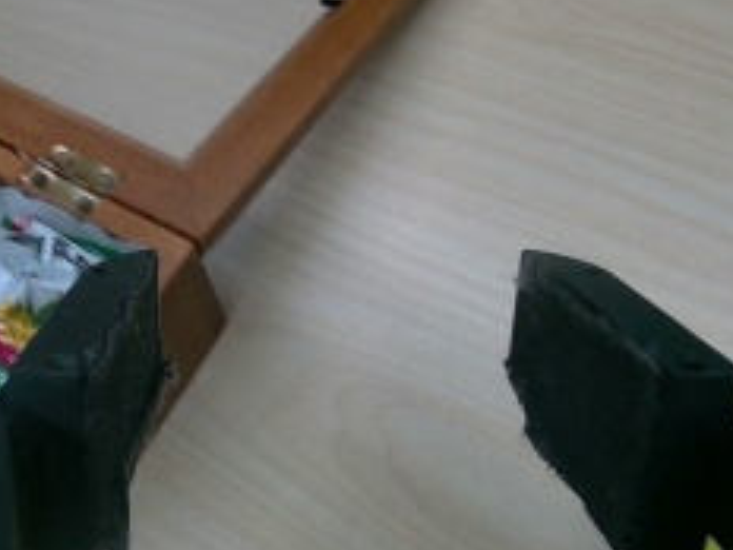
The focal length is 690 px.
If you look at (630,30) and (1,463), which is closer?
(1,463)

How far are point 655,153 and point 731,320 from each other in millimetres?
61

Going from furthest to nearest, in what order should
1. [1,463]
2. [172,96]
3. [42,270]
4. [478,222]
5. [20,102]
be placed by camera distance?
[172,96]
[478,222]
[20,102]
[42,270]
[1,463]

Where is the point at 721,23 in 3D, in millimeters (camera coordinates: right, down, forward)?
(130, -93, 269)

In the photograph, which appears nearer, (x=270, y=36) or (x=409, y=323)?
(x=409, y=323)

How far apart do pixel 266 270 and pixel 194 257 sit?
0.06 meters

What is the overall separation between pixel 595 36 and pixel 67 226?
20.4 cm

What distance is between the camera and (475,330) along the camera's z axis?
0.21 meters

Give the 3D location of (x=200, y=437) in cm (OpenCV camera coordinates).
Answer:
(-4.9, 4.8, 19.8)

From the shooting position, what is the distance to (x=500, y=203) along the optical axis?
235 mm

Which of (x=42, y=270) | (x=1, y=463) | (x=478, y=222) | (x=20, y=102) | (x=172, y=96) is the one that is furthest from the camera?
(x=172, y=96)

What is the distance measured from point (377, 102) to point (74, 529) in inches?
8.18

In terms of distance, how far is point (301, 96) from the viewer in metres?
0.20

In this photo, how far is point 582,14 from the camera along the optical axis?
0.893 ft

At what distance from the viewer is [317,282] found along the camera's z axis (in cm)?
22.1

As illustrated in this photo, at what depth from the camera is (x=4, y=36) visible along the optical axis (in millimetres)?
267

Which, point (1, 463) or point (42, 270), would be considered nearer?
point (1, 463)

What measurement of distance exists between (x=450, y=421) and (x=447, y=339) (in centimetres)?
2.5

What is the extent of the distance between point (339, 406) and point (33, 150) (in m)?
0.11

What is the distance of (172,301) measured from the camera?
16.9 cm

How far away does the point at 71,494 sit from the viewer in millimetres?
68

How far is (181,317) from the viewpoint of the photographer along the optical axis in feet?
0.59

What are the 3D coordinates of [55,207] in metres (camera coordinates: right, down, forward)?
(-0.083, -0.018, 0.173)
